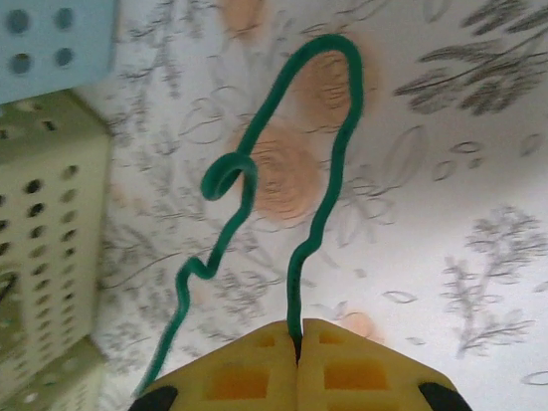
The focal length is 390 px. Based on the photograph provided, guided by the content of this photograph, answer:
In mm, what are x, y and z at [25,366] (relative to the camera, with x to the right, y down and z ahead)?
(-156, 101, 253)

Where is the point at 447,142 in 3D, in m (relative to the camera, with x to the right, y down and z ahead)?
(0.045, -0.016, 0.099)

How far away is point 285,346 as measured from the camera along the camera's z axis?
7.7cm

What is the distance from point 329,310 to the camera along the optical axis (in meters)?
0.15

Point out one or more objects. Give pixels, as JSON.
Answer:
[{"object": "green cable", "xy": [331, 43]}]

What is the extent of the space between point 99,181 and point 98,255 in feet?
0.21

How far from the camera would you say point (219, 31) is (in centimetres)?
12.7

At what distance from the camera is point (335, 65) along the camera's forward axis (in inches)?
4.26

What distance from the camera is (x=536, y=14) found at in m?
0.08

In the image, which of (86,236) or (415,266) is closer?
(415,266)

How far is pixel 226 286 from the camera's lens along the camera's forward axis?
0.18 meters

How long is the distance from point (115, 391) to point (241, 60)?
1.065 ft

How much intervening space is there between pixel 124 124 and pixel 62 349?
0.19 metres

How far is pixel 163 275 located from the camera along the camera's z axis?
21.4 centimetres

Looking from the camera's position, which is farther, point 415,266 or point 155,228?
point 155,228

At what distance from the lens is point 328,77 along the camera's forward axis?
0.365 feet

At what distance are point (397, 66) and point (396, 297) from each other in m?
0.07

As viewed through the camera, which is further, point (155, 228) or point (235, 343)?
point (155, 228)
